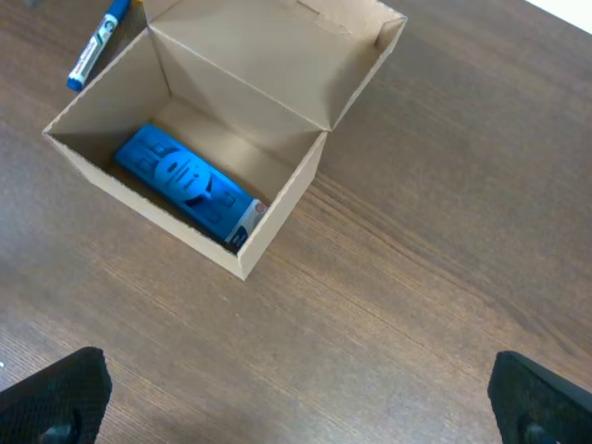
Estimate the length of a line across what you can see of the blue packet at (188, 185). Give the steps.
Actual size ≈ 5.4 cm
Opposite edges: (174, 205), (206, 161)
Size in the image = √((206 - 174)² + (205 - 161)²) = 54 px
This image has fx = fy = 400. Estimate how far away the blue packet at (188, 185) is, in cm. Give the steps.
Depth = focal length · actual size / size in the image = 400 · 5.4 / 54 = 40.0 cm
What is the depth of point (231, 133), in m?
0.446
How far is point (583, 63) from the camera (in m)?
0.526
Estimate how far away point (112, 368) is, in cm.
36.3
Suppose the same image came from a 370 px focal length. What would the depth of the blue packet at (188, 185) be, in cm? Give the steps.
Depth = focal length · actual size / size in the image = 370 · 5.4 / 54 = 37.0 cm
